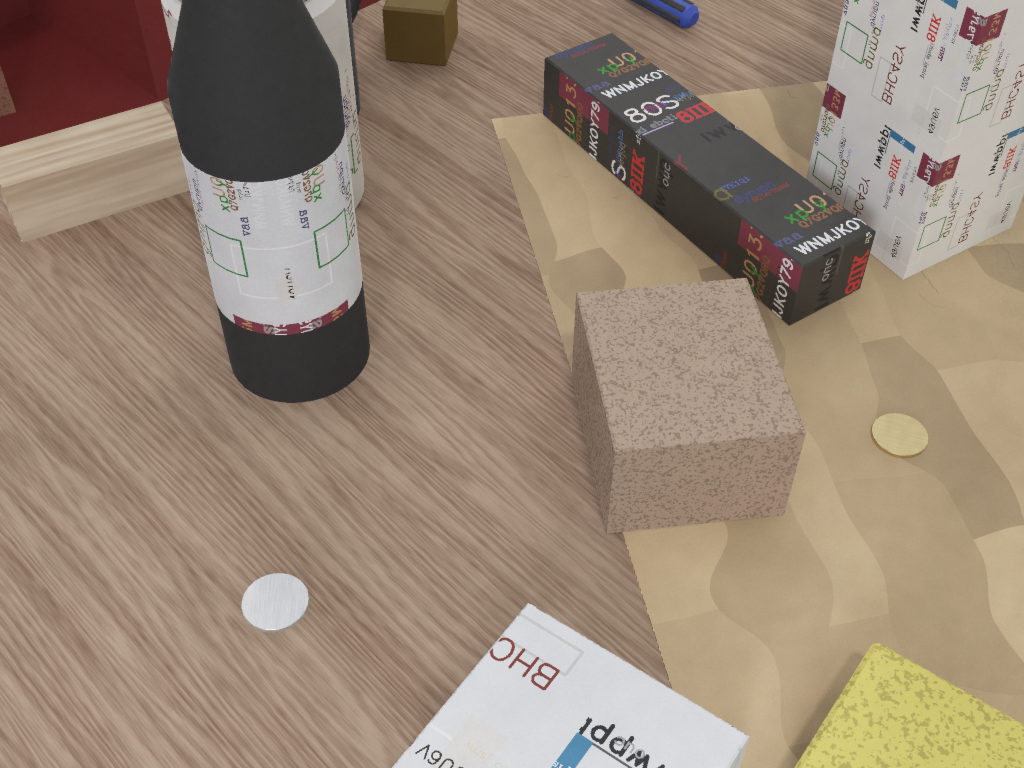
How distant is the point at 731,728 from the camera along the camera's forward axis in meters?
0.39

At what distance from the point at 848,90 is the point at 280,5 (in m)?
0.27

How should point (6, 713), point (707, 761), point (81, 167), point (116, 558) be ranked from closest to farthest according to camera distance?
point (707, 761), point (6, 713), point (116, 558), point (81, 167)

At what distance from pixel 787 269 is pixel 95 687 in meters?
0.32

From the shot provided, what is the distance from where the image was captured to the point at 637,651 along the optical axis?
1.453ft

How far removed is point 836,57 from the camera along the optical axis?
0.55 meters

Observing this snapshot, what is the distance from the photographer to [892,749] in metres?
0.39

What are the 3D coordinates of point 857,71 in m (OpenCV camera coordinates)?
(0.150, -0.136, 0.545)

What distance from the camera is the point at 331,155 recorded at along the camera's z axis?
0.45m

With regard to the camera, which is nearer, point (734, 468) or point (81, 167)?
point (734, 468)

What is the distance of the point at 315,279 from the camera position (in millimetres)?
478

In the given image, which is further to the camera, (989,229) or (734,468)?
(989,229)

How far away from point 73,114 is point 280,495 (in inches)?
52.68

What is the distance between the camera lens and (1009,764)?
0.39 metres

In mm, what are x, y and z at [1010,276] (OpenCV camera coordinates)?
(229, -49, 576)

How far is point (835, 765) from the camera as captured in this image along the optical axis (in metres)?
0.39

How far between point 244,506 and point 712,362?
188 mm
